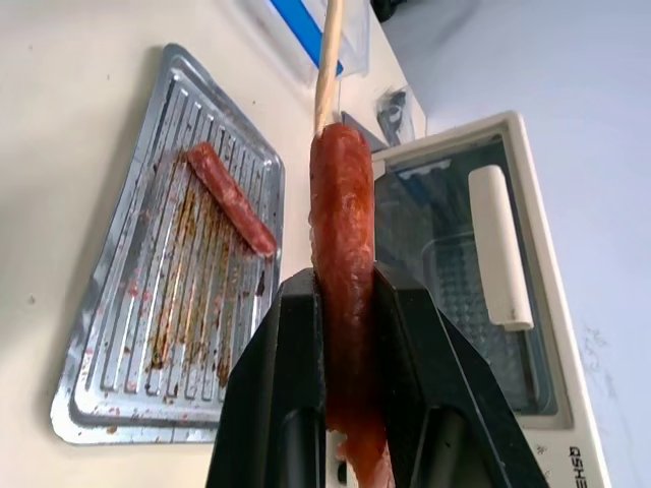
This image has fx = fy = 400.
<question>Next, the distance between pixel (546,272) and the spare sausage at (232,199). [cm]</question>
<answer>23.5</answer>
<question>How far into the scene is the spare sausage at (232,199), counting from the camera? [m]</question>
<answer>0.258</answer>
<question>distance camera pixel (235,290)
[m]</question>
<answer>0.268</answer>
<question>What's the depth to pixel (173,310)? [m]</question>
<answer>0.224</answer>
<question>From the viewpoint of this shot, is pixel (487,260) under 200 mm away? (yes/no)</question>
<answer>No</answer>
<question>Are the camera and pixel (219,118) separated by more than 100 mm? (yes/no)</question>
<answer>Yes</answer>
